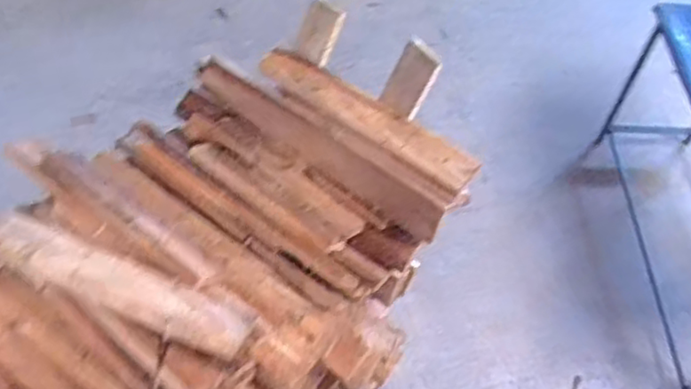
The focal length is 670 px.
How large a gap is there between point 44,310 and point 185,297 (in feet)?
0.681

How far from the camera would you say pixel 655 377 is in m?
2.409

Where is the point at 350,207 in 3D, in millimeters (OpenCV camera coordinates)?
(8, 20, 1042)

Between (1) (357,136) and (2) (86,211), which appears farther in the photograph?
(1) (357,136)

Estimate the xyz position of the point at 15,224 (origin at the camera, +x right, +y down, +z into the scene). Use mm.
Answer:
(-452, 41, 917)

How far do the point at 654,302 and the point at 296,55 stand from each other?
6.744 feet

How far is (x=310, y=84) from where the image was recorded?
1096 mm

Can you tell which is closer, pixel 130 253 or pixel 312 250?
pixel 130 253

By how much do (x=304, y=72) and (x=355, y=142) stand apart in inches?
5.86

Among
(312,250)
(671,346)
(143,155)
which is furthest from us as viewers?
(671,346)

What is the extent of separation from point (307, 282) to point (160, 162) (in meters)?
0.357

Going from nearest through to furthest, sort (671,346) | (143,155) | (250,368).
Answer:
(250,368)
(143,155)
(671,346)

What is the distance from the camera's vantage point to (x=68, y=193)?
3.192 ft

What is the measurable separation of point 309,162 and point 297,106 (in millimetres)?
98

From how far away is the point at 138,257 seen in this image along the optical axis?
2.934 ft

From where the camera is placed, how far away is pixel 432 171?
1.006 meters

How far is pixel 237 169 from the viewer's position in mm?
1110

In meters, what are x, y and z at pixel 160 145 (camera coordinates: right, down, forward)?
(-0.320, -0.085, 1.157)

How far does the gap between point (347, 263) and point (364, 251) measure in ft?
0.107

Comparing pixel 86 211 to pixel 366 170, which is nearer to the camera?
pixel 86 211

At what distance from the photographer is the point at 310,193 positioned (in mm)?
1065

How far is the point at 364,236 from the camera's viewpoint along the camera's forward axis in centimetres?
105.5

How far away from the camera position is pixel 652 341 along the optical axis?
2502 mm
